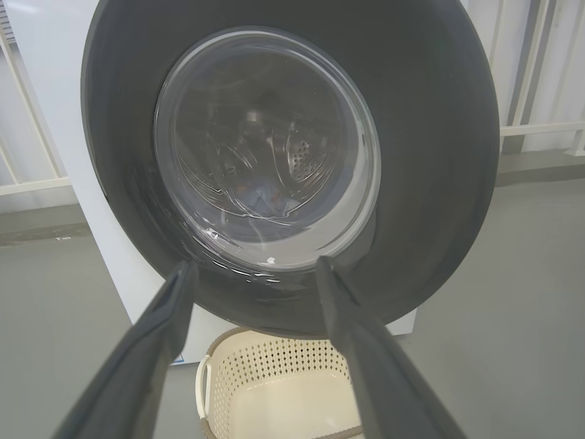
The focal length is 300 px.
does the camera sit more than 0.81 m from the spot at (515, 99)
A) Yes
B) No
A) Yes
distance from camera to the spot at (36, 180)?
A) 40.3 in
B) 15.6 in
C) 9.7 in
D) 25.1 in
A) 40.3 in
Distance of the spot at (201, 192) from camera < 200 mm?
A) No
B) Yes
A) No
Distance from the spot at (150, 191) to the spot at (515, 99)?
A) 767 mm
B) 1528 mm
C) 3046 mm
B) 1528 mm
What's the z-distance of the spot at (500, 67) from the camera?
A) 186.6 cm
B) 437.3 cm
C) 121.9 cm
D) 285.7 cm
C) 121.9 cm
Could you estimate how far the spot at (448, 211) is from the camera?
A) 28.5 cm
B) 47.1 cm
A) 28.5 cm
